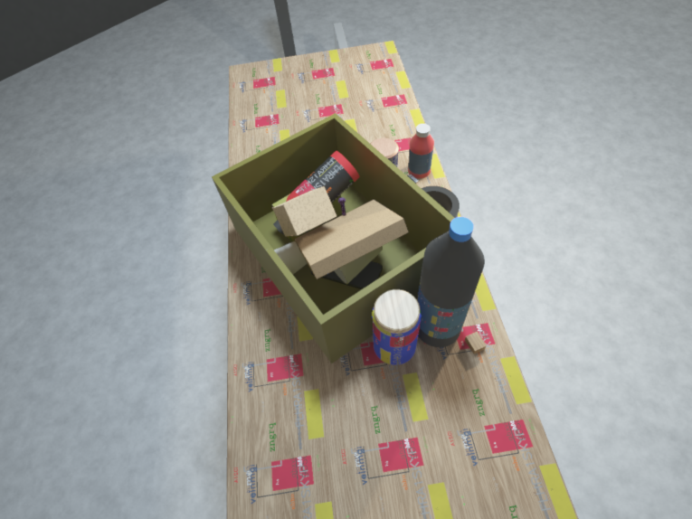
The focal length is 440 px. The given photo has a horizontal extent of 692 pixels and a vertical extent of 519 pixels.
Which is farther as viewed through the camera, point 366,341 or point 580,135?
point 580,135

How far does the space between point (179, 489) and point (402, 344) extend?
129.0 cm

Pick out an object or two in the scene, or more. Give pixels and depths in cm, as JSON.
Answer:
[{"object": "jar", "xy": [395, 326], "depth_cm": 68.2}, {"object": "bottle", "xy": [449, 283], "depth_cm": 62.5}, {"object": "box", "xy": [349, 237], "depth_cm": 76.7}]

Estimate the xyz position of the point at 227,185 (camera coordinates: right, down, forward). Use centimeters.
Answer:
(-24.2, -15.1, 89.1)

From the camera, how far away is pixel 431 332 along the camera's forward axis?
772mm

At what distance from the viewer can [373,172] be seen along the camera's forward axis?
0.92m

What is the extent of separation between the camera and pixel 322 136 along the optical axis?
37.66 inches

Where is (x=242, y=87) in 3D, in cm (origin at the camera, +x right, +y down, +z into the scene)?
(-30.9, -51.7, 130.7)

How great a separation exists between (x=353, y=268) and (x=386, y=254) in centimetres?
12.5

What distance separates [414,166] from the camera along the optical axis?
3.366 ft

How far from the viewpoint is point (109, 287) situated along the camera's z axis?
6.798 feet

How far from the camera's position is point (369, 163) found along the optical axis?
2.985ft

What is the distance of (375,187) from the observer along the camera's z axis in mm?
947

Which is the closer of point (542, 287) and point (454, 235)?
point (454, 235)

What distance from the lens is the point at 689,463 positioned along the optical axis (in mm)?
1512

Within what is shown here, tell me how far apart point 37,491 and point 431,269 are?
1788mm

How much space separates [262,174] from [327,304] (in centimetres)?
30.7

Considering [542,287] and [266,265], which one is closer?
[266,265]
